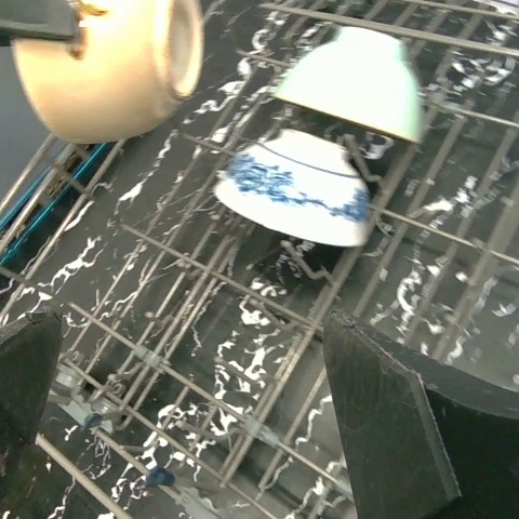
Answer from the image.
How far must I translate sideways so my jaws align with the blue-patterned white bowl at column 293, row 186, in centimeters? right 6.2 centimetres
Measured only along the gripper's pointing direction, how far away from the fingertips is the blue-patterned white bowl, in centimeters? around 14.8 centimetres
